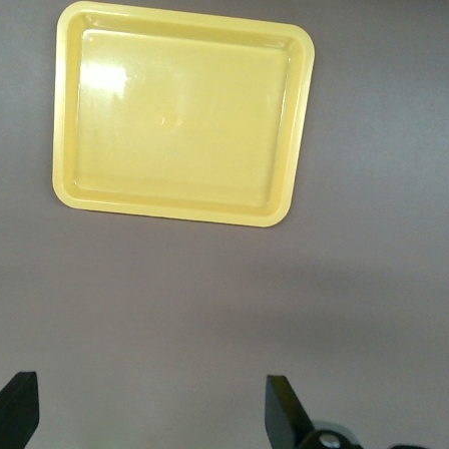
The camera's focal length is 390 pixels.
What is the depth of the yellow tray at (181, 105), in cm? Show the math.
Real size ~ 33.4 cm
Edges: (56, 102), (302, 128)
Size in the image = sqrt((302 - 56)**2 + (128 - 102)**2) = 247 px
Distance = focal length * real size / size in the image = 390 * 33.4 / 247 = 52.7 cm
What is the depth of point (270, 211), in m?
0.557
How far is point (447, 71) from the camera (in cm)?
53.0
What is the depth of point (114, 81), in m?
0.532
